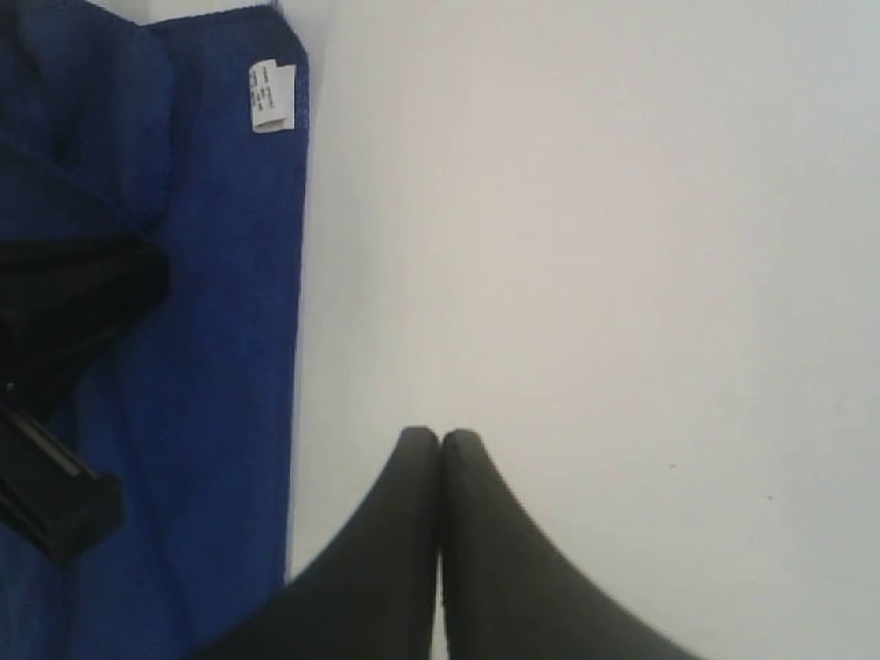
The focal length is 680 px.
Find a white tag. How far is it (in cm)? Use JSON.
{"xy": [272, 81], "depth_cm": 27.6}
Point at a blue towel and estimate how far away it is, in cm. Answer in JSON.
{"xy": [127, 134], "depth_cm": 28.3}
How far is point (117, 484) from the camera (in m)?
0.193
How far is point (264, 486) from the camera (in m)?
0.247
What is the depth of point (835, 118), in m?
0.212
